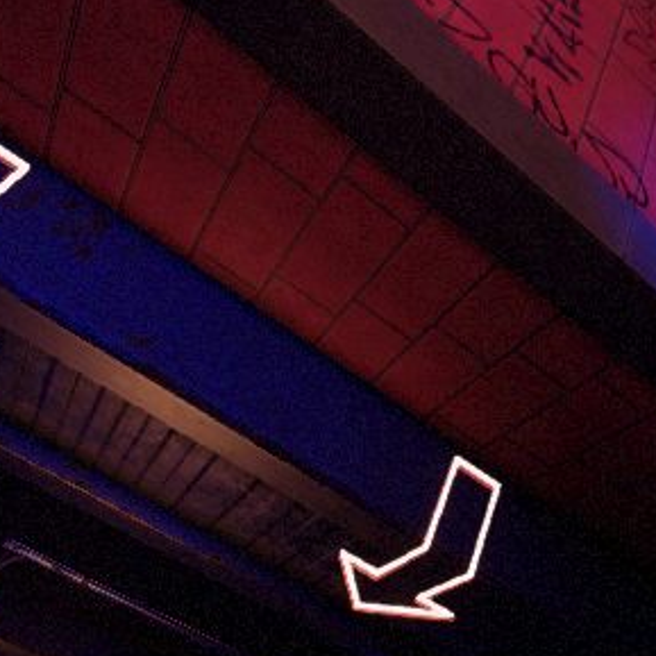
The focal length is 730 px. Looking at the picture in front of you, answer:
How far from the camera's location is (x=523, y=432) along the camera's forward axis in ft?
17.1

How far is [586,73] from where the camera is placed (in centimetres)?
490

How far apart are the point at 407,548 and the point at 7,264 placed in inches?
120

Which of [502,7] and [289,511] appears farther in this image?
[289,511]

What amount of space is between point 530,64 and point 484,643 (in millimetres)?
4769

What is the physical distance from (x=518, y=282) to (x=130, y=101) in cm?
242

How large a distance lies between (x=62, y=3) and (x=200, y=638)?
18.0ft

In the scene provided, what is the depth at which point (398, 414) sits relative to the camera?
551 centimetres

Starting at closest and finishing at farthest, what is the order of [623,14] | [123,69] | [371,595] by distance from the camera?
1. [123,69]
2. [623,14]
3. [371,595]

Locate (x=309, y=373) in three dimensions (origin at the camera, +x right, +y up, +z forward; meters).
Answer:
(-0.09, -0.36, 5.36)

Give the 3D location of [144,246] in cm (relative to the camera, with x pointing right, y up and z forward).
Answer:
(-114, 47, 533)

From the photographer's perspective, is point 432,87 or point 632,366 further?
point 632,366

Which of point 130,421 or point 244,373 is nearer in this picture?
point 244,373

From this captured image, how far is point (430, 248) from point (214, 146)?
1.36 meters

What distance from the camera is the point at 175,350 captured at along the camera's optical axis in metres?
5.00

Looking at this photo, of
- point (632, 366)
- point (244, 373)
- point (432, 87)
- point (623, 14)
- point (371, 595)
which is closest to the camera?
point (432, 87)

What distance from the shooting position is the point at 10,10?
465cm

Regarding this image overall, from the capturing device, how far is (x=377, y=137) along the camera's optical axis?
3.91 m

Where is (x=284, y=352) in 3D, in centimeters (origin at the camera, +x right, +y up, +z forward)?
(-26, -22, 536)

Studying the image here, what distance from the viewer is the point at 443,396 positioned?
5.30m

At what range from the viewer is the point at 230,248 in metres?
5.18

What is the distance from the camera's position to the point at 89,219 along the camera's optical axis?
5257mm

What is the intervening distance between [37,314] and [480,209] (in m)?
2.68
